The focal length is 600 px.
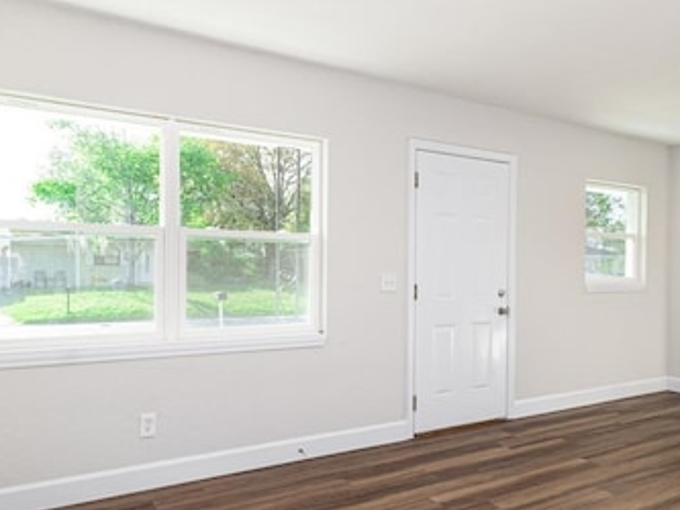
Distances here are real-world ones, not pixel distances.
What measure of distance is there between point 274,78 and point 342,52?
0.46 meters

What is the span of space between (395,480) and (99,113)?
2653 millimetres

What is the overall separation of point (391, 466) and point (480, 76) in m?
2.67

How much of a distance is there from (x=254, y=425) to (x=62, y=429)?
3.45 feet

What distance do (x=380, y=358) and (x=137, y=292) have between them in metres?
1.68

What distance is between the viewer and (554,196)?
516 centimetres

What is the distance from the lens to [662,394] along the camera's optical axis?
5.71m

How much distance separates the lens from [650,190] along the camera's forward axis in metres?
5.84

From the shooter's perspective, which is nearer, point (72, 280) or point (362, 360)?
point (72, 280)

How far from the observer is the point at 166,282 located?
139 inches

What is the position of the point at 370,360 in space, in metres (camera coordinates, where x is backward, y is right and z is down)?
(-4.17, 0.23, 0.74)

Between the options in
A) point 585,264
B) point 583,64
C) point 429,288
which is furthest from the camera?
point 585,264

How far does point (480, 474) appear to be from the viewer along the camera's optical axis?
11.6 feet

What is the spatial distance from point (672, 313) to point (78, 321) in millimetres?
5495

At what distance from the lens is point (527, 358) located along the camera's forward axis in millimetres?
4981

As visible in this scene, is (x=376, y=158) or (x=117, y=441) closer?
(x=117, y=441)

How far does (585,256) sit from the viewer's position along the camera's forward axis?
17.7 ft

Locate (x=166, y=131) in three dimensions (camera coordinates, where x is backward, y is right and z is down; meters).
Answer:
(-3.57, -0.97, -0.70)

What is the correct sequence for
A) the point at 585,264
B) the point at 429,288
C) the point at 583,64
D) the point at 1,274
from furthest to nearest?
1. the point at 585,264
2. the point at 429,288
3. the point at 583,64
4. the point at 1,274

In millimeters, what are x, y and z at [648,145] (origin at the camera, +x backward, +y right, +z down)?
(-5809, 3118, -1098)

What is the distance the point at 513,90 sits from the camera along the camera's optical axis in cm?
437

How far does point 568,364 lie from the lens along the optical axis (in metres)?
5.24
